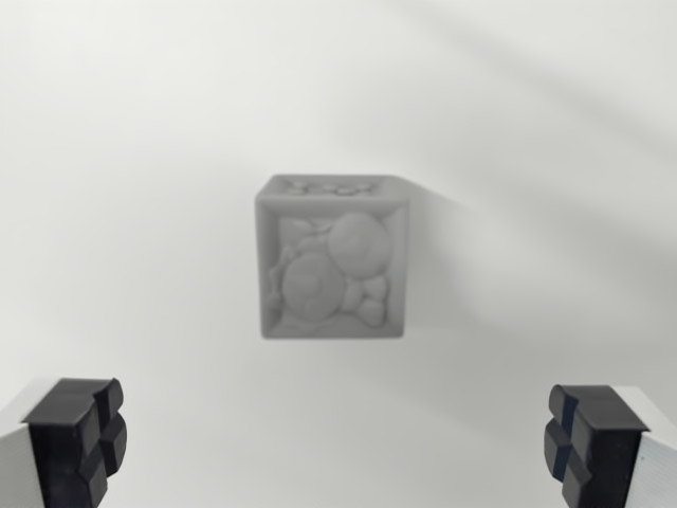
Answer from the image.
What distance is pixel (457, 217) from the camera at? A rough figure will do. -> around 236 mm
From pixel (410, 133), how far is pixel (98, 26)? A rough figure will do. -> around 131 mm
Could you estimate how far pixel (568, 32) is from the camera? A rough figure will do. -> around 215 mm
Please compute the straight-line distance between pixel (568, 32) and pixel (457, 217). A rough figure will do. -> around 85 mm
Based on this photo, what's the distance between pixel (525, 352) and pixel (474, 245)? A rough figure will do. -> around 59 mm
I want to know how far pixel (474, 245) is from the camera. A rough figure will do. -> around 240 mm
